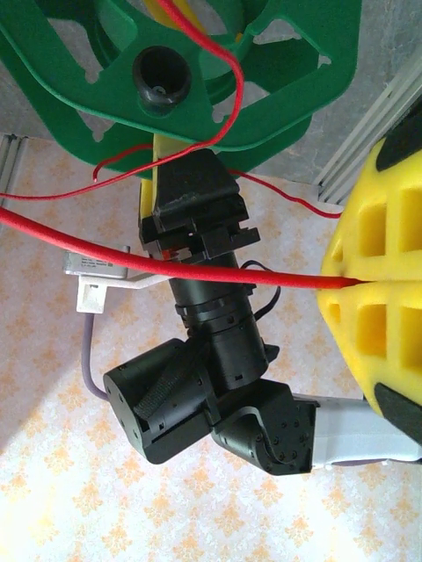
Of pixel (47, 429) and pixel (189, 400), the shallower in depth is pixel (189, 400).
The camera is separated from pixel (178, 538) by 66.7 cm.
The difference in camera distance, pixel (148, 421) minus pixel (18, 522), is -43.2 cm.
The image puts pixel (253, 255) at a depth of 78.2 cm.
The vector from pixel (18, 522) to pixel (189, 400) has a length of 67.3 cm.
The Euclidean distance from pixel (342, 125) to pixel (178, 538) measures 81.5 cm.
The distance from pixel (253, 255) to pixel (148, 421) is 59.0 cm.
